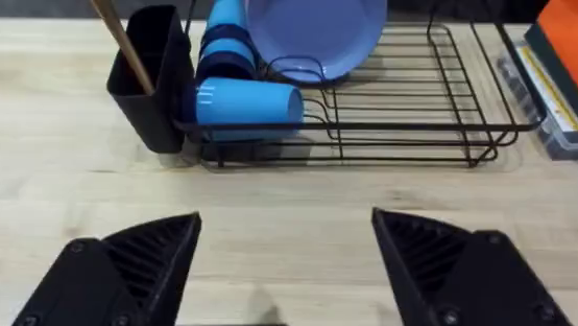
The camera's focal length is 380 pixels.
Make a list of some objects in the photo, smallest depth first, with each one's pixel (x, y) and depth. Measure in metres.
blue plastic cup: [216, 100], 0.410 m
wooden stick: [143, 79], 0.413 m
blue plastic cup: [227, 50], 0.458 m
black utensil holder: [157, 35], 0.468 m
purple plate: [305, 41], 0.516 m
black wire dish rack: [432, 92], 0.548 m

